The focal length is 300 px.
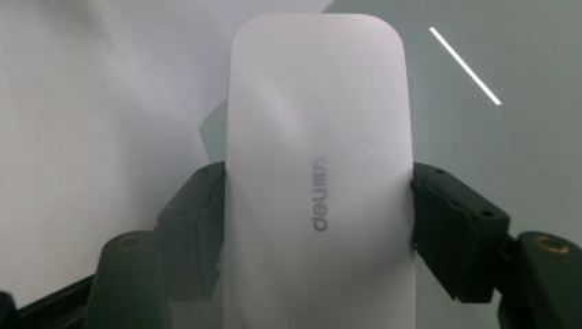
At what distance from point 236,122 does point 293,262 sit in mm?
45

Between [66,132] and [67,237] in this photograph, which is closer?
[67,237]

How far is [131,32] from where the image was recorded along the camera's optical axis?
0.646ft

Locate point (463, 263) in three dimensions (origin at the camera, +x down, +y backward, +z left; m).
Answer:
(0.021, -0.064, -0.037)

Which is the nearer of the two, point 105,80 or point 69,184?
point 69,184

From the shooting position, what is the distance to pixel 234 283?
0.253 ft

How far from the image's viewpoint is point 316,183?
0.274ft

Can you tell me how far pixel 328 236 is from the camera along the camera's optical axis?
0.258 ft

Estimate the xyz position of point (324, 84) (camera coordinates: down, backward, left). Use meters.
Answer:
(-0.026, -0.096, -0.011)

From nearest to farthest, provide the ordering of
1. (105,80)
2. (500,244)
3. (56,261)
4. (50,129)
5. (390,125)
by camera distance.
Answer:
(500,244) < (390,125) < (56,261) < (50,129) < (105,80)

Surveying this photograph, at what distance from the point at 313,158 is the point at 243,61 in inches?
1.63

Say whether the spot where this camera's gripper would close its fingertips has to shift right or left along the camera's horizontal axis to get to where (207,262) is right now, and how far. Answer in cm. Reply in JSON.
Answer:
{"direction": "left", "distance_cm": 2.7}

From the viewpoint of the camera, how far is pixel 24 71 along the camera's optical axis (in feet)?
0.485

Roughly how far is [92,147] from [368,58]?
135 millimetres

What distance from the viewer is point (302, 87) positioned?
0.095 meters

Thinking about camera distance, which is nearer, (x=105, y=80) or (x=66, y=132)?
(x=66, y=132)

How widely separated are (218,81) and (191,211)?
0.168 metres

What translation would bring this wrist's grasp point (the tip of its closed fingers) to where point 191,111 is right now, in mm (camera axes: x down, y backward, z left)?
(-40, -76, 71)

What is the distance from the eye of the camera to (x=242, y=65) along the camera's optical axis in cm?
9.8

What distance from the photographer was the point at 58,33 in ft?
0.552

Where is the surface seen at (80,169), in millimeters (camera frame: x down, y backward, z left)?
(2, -138, 98)

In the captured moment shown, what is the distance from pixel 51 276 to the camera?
113mm

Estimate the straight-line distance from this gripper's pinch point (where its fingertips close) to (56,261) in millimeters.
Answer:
106

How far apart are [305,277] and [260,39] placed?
7.7 centimetres

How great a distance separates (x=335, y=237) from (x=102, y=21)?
8.08 inches

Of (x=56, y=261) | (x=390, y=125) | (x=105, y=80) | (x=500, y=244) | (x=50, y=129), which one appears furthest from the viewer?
(x=105, y=80)

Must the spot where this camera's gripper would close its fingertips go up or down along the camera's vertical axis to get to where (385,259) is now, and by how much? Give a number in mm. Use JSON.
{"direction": "down", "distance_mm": 18}
